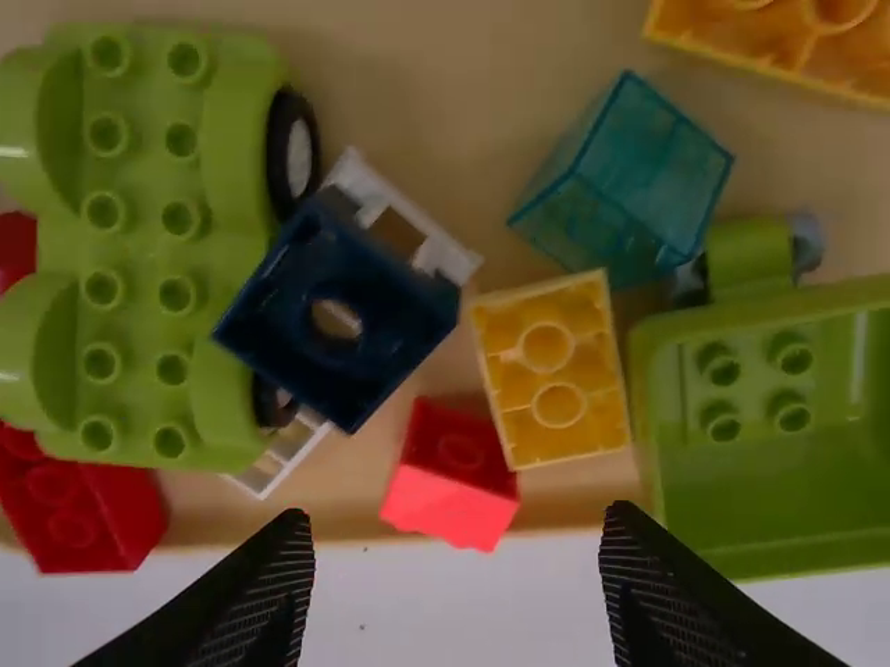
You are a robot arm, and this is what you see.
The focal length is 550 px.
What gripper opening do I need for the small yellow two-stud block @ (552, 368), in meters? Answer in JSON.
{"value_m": 0.032}
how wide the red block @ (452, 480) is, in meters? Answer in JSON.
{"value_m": 0.032}
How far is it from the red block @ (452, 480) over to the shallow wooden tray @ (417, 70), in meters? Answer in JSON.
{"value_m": 0.098}
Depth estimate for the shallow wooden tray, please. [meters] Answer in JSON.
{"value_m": 0.126}
